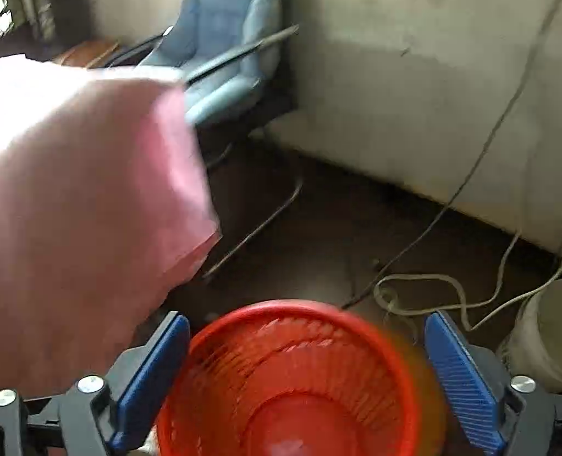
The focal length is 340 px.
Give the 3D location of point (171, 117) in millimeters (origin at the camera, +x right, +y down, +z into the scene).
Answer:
(-94, -93, 266)

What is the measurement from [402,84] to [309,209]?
542 millimetres

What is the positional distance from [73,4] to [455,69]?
193.3 centimetres

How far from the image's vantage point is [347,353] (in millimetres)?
301

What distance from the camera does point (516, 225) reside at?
824mm

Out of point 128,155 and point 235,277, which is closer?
point 128,155

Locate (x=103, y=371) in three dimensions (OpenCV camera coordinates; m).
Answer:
(-0.169, 0.134, 0.266)

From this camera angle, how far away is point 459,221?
0.96m

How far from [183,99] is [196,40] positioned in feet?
2.88

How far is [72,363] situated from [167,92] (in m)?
0.24

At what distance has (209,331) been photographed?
11.28 inches

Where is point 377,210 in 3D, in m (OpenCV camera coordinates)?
(0.335, -0.062, 1.146)

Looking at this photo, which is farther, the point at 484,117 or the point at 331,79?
the point at 331,79

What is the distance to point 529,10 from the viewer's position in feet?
1.50

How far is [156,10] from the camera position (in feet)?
3.77

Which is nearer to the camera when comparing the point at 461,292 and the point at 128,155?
the point at 128,155

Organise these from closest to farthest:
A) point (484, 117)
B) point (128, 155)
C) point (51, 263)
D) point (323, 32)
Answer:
point (51, 263), point (128, 155), point (484, 117), point (323, 32)

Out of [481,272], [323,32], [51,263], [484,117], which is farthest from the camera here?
[481,272]

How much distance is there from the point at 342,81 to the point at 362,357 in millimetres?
840

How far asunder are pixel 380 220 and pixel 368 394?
2.860 ft

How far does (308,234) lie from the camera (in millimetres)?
1112

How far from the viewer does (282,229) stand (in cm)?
113.6

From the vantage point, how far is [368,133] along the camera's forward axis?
0.99m
